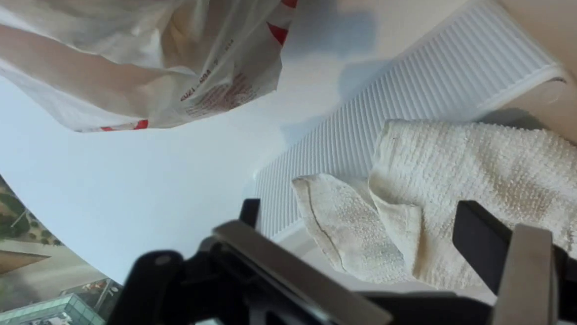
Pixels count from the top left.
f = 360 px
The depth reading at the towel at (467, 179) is 11.1 inches.
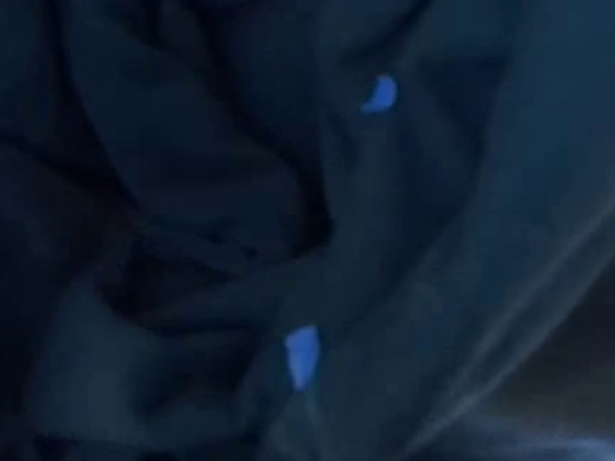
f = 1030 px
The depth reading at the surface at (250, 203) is 6.0 inches.
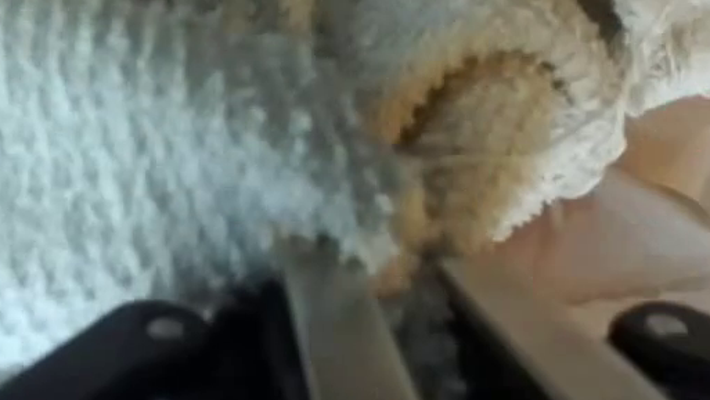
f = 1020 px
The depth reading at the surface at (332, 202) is 5.0 inches.
